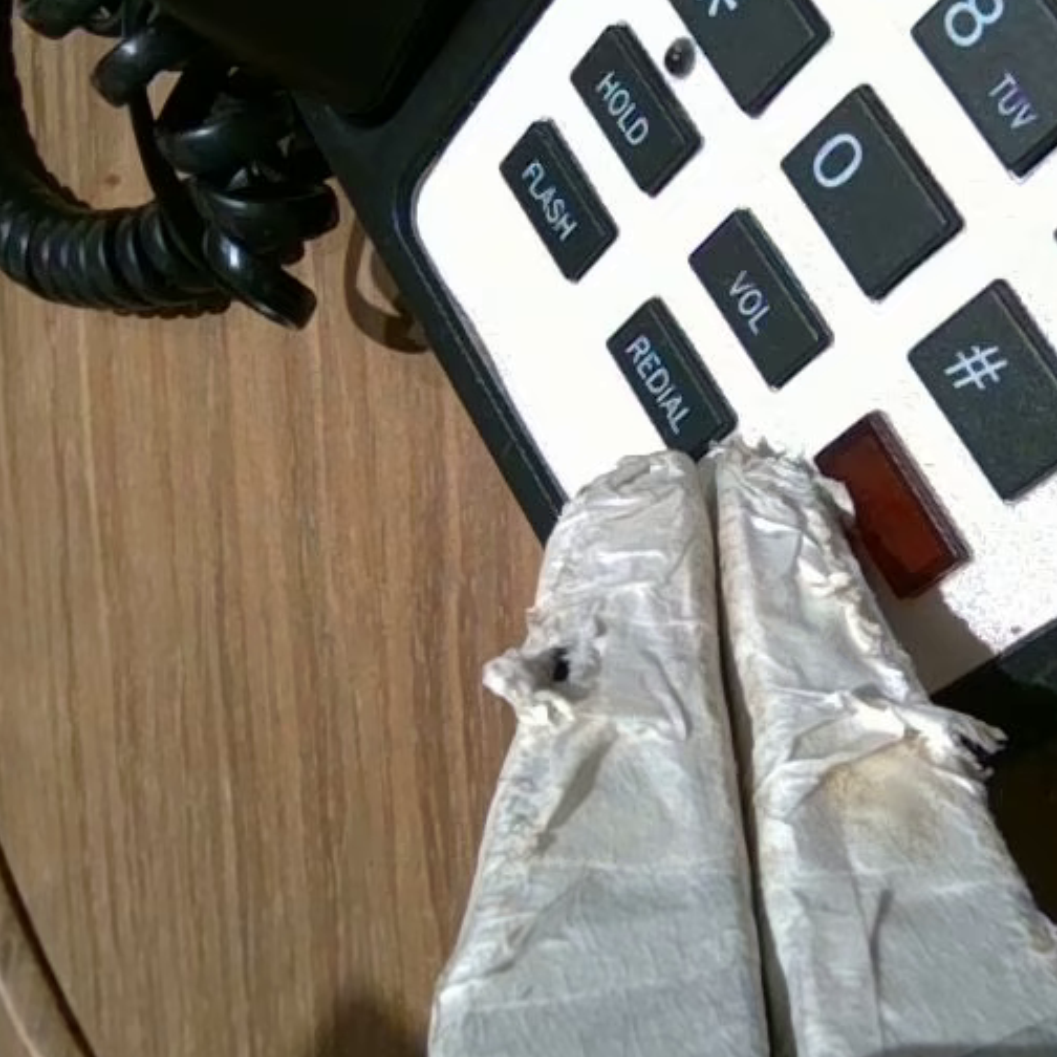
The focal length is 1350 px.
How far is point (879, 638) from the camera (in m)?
0.095
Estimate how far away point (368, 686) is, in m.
0.206
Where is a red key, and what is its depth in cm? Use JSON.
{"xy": [892, 502], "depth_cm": 11.4}
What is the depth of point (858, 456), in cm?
11.5
